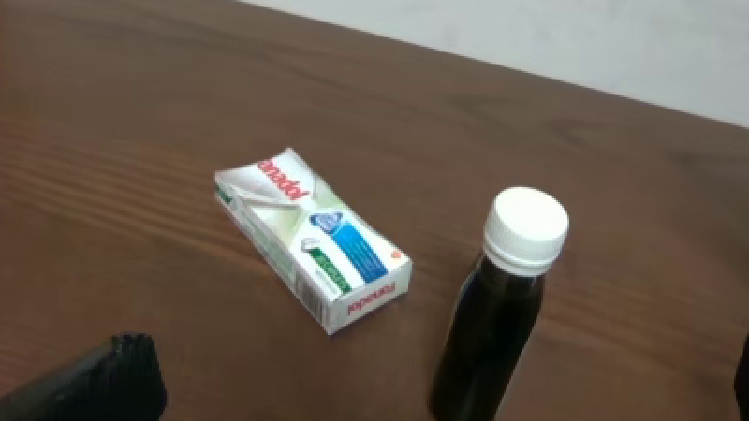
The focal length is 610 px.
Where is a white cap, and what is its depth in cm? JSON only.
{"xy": [528, 217], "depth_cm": 22.2}
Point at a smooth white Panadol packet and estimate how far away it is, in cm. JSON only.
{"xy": [341, 266], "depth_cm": 29.5}
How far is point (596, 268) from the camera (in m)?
0.380
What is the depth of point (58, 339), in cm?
26.7
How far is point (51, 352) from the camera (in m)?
0.261
